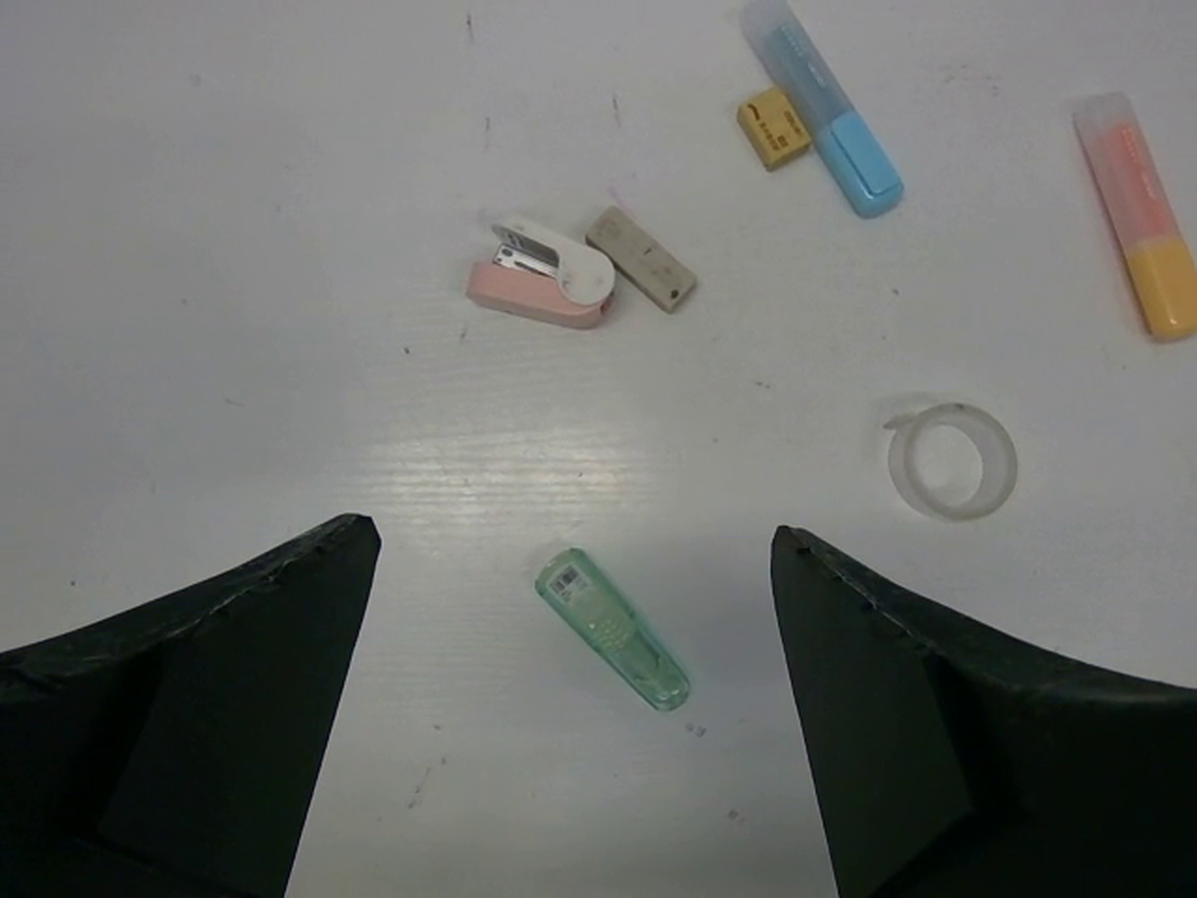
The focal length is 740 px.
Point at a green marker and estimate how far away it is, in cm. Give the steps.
Location: (616, 631)
Edges: (549, 561), (687, 698)
Size in the image = sqrt((687 - 549)**2 + (698 - 561)**2) = 194 px
Physical size ~ 8.6 cm
Depth = focal length * physical size / size in the image = 740 * 8.6 / 194 = 32.8 cm
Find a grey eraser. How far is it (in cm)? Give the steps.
Location: (640, 259)
Edges: (597, 219), (685, 298)
Size in the image = sqrt((685 - 597)**2 + (298 - 219)**2) = 118 px
Physical size ~ 5.5 cm
Depth = focal length * physical size / size in the image = 740 * 5.5 / 118 = 34.5 cm
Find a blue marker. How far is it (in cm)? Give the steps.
Location: (827, 111)
Edges: (801, 118), (842, 92)
Size in the image = sqrt((842 - 801)**2 + (118 - 92)**2) = 49 px
Physical size ~ 2.2 cm
Depth = focal length * physical size / size in the image = 740 * 2.2 / 49 = 33.2 cm
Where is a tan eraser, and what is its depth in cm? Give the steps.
Location: (771, 128)
Edges: (754, 95), (792, 159)
Size in the image = sqrt((792 - 754)**2 + (159 - 95)**2) = 74 px
Physical size ~ 3.5 cm
Depth = focal length * physical size / size in the image = 740 * 3.5 / 74 = 35.0 cm
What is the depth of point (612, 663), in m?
0.325
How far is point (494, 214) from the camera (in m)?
0.356
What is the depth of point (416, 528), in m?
0.343
